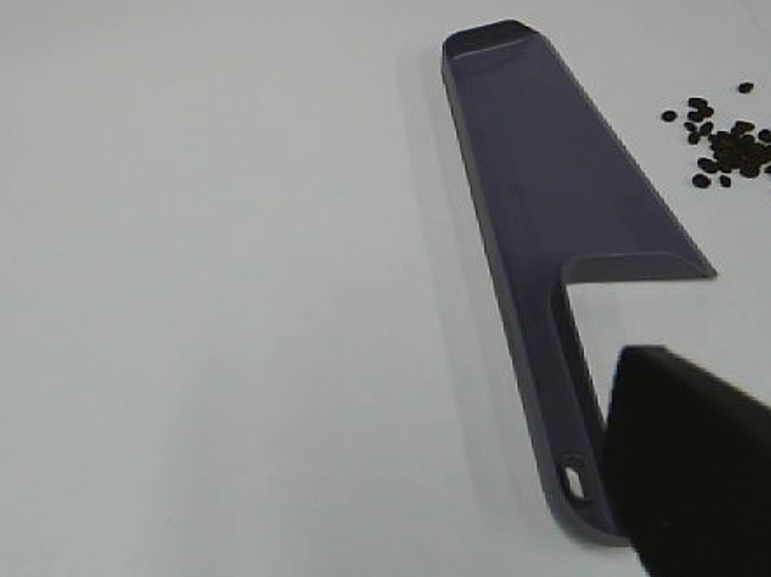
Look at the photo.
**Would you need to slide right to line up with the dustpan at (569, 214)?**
yes

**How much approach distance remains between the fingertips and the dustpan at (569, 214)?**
About 320 mm, forward only.

